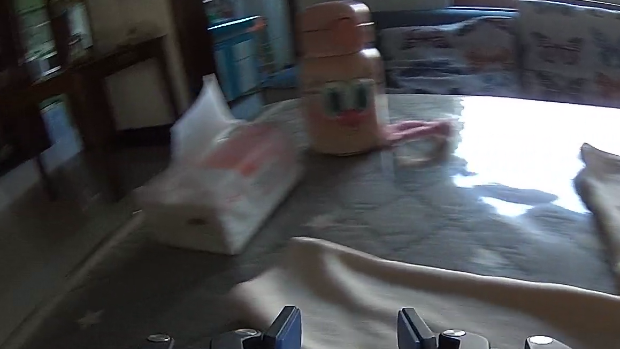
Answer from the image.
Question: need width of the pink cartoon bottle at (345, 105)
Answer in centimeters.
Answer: 8.2

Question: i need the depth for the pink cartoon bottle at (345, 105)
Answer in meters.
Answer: 0.364

